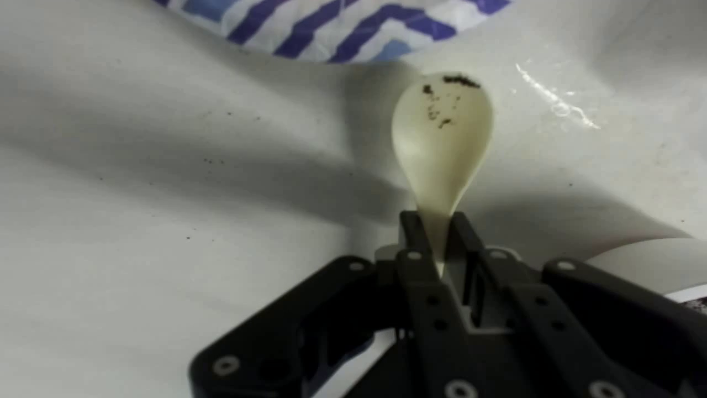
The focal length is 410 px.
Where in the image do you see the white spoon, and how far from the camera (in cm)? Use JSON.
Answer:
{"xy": [436, 147], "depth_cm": 15.1}

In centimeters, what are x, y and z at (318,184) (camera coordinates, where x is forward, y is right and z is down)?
(18.2, -1.7, -0.7)

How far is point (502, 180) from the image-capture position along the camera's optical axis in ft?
0.58

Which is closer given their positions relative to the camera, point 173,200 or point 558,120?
point 558,120

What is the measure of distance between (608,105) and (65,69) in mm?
206

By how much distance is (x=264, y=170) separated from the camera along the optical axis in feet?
0.58

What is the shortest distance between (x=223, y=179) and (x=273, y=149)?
0.03 metres

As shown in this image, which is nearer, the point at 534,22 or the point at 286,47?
the point at 286,47

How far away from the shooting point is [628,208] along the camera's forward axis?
185 mm

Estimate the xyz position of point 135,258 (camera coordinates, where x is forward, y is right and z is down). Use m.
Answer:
(0.215, -0.118, 0.031)

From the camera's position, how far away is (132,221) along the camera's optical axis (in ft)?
0.65

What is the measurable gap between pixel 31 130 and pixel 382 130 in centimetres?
14.6

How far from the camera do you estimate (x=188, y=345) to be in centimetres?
26.3

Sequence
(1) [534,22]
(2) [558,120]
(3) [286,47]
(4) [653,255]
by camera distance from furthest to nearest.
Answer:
1. (4) [653,255]
2. (2) [558,120]
3. (1) [534,22]
4. (3) [286,47]

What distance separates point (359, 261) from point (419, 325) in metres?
0.04

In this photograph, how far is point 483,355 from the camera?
8.8cm

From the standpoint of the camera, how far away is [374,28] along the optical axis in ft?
0.34

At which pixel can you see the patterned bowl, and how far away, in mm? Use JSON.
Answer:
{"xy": [354, 28], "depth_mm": 104}

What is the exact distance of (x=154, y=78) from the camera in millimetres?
154
